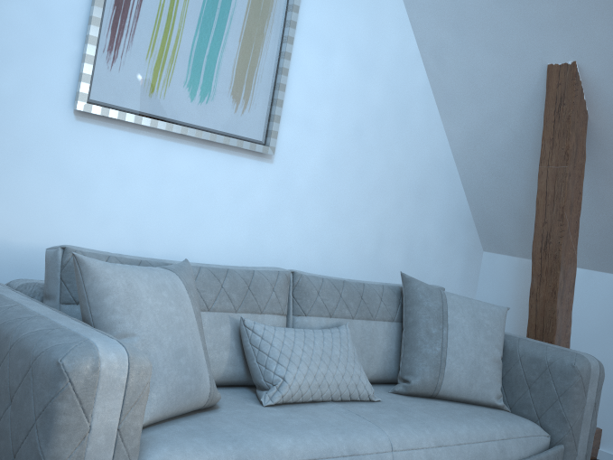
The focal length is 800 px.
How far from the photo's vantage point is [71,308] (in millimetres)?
2434

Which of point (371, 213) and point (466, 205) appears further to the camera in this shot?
point (466, 205)

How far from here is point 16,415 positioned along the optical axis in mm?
1843

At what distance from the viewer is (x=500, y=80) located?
3.97m

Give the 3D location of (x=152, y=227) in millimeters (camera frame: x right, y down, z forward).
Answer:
(-638, -11, 3314)

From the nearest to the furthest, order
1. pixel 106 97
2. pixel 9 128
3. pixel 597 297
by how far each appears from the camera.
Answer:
pixel 9 128 → pixel 106 97 → pixel 597 297

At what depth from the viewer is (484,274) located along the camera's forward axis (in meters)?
4.79

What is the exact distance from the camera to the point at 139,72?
3.15 m

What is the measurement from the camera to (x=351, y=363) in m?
2.92

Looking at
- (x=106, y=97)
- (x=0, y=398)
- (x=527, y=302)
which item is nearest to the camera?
(x=0, y=398)

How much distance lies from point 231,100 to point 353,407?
1.42 m

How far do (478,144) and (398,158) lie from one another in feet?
1.51

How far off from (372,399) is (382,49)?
6.23ft

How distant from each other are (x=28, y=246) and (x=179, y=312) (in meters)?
0.93

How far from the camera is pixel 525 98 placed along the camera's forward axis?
3.92 m

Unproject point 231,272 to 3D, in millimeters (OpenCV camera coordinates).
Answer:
(-266, 151, 2851)

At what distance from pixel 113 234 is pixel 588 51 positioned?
7.22 ft

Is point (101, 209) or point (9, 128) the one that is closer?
point (9, 128)

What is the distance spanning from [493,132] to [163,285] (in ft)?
7.89

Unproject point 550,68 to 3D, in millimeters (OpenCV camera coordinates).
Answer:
(1134, -752, 3703)

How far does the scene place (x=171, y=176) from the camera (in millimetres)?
3341

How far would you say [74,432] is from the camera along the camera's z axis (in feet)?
5.83
